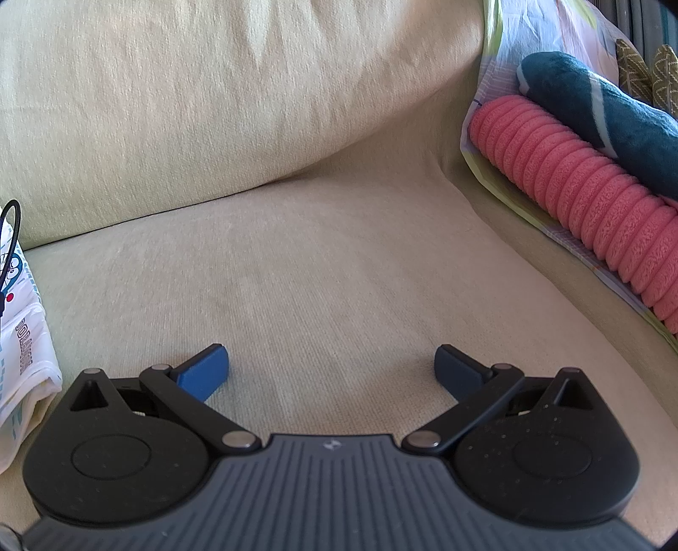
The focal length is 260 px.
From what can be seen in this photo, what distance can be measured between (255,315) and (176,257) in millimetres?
90

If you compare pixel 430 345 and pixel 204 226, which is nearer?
pixel 430 345

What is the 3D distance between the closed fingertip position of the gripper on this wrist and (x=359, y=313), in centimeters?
3.5

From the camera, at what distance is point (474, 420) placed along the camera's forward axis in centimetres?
6.0

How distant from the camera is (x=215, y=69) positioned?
0.169 metres

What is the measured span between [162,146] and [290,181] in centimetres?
14.3

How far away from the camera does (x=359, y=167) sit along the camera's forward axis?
0.983 ft

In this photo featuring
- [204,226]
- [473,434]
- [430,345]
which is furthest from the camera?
[204,226]

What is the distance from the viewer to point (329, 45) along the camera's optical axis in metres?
0.188

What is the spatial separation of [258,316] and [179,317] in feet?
0.172

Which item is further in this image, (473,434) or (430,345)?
(430,345)

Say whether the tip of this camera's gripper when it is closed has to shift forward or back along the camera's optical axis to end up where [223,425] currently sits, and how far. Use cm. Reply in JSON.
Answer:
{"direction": "back", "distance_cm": 6.8}

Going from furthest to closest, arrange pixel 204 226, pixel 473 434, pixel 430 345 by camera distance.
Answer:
1. pixel 204 226
2. pixel 430 345
3. pixel 473 434

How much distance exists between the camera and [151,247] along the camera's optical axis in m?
0.187

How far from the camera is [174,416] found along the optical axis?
0.206 ft

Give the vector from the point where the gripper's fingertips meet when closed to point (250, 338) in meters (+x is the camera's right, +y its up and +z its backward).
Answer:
(-0.050, 0.000, -0.010)

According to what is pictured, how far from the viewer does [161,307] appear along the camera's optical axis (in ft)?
0.481

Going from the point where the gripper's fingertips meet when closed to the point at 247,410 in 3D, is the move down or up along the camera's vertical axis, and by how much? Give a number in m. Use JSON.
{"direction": "down", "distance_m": 0.029}

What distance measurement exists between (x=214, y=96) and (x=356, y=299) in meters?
0.219

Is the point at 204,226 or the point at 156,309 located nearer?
the point at 156,309

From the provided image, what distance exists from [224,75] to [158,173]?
0.373 feet

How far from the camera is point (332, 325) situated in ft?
0.497

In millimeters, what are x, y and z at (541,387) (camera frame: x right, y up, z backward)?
(76, -43, -71)

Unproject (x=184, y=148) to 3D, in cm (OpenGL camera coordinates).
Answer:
(-14.7, 11.9, -20.2)

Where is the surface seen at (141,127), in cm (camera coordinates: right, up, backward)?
(-18.9, 14.0, -17.3)

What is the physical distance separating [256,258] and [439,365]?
140 millimetres

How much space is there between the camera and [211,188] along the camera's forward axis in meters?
0.238
